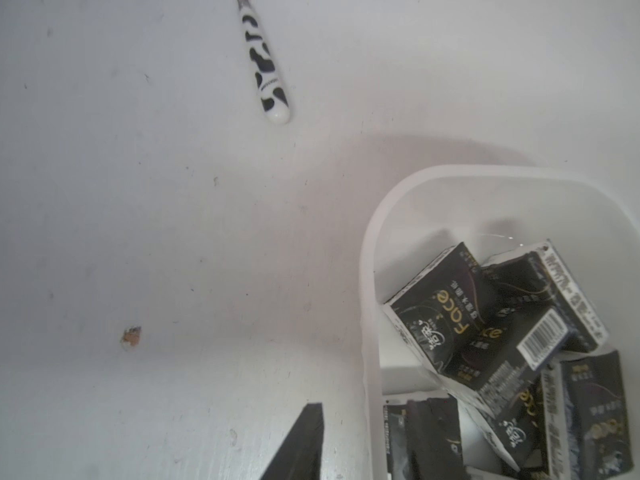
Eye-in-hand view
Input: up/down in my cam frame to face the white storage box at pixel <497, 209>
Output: up
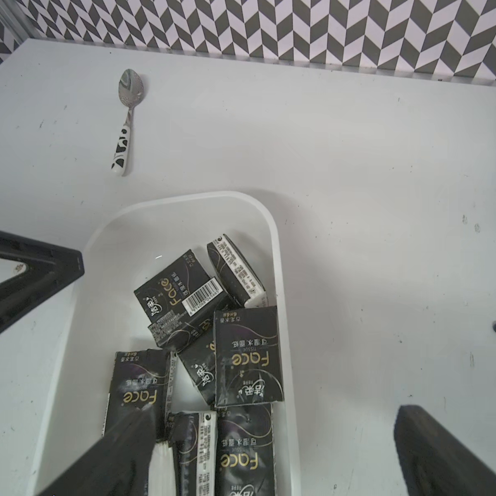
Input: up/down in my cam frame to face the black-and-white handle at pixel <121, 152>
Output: up
